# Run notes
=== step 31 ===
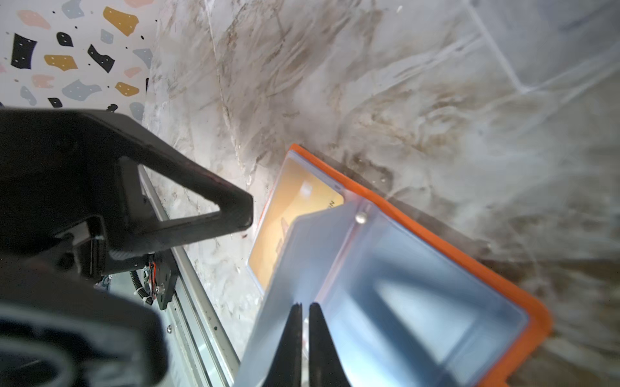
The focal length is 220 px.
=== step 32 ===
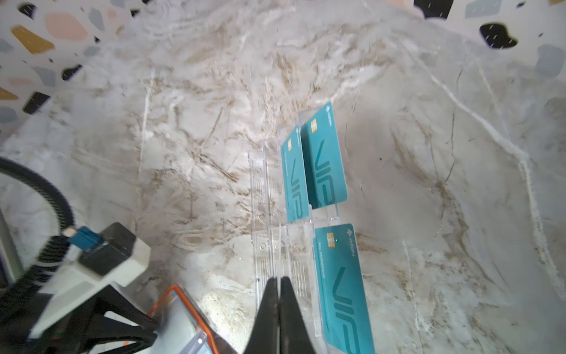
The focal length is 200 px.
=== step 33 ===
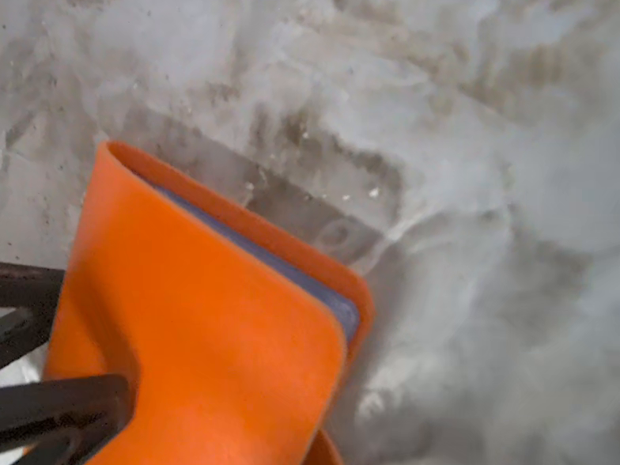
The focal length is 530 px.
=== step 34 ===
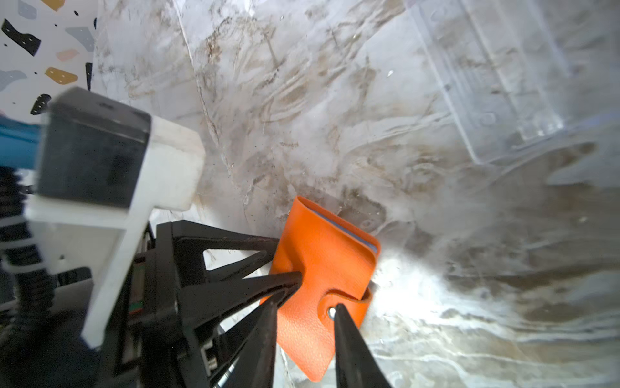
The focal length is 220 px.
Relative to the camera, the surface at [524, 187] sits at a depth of 4.2 inches.
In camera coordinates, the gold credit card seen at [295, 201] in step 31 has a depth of 5.6 inches.
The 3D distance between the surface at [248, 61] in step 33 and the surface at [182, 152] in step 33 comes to 0.9 inches.
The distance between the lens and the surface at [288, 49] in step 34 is 6.9 inches.
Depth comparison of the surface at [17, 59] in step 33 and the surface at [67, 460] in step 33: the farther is the surface at [17, 59] in step 33.
